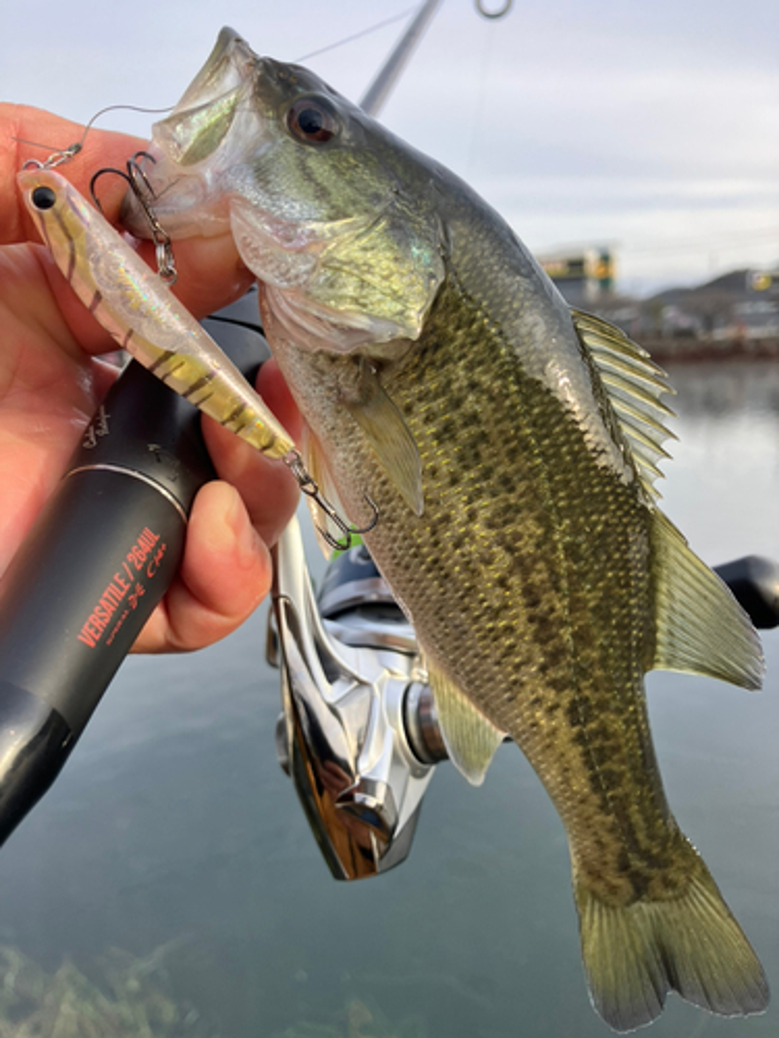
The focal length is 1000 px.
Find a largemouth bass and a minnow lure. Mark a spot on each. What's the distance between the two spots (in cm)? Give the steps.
Largemouth bass: at (485, 486), depth ≈ 19.4 cm
Minnow lure: at (146, 312), depth ≈ 16.4 cm
Gap in the image plane ≈ 6.5 cm
Depth gap = 19.4 - 16.4 = 3.0 cm
Straight-line distance = sqrt(gap in the image plane^2 + depth gap^2) = sqrt(6.5^2 + 3.0^2) = 7.2 cm
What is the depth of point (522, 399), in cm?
19.4
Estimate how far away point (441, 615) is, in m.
0.205
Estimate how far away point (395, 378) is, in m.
0.192
